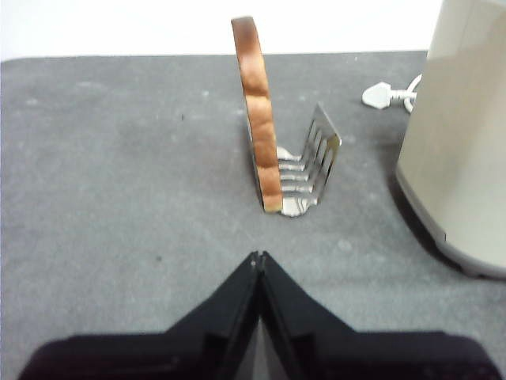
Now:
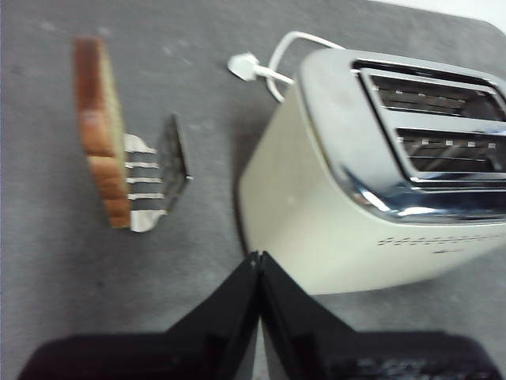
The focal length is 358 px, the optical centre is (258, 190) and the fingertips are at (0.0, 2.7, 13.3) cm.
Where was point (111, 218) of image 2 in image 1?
[264, 198]
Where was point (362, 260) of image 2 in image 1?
out of view
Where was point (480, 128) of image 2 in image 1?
out of view
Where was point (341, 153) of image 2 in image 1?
out of view
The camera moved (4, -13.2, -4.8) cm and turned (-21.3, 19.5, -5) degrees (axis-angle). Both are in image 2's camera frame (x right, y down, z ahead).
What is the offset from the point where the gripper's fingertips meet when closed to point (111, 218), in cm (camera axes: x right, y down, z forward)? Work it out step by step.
Match in image 1: (264, 198)
Lens distortion: small
Corrected for the turn = (264, 198) rotated by (21.3, -19.5, 5) degrees = (138, 49)
Disparity in y = 49 - 218 = -169 px
Pixels from centre = 49 - 190 = -141 px
Depth = (focal length * move down - pixels from centre * move ahead) / disparity = (358 * (-13.2) - (-141) * (-4.8)) / (-169) = (-4725.6 - 676.8) / (-169) = -5402.4 / (-169) = 32.0 cm
Right of the camera = (x - centre x) * depth / focal length = (111 - 258) * 32.0 / 358 = -13.1 cm
Down from the camera = (y - centre y) * depth / focal length = (218 - 190) * 32.0 / 358 = 2.5 cm
Offset = (right, down, depth) - fingertips = (-13.1, 2.5, 32.0) - (0.0, 2.7, 13.3) = (-13.1, -0.2, 18.7) cm
Is that point where the fingertips would close? no
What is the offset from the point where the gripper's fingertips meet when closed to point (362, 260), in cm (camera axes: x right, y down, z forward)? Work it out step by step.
Match in image 1: out of view, so can't triangulate
Depth ≈ 26.7 cm
Right of the camera = (x - centre x) * depth / focal length = (362 - 258) * 26.7 / 358 = 7.8 cm
Down from the camera = (y - centre y) * depth / focal length = (260 - 190) * 26.7 / 358 = 5.2 cm
Offset = (right, down, depth) - fingertips = (7.8, 5.2, 26.7) - (0.0, 2.7, 13.3) = (7.8, 2.5, 13.4) cm
Is that point where the fingertips would close? no
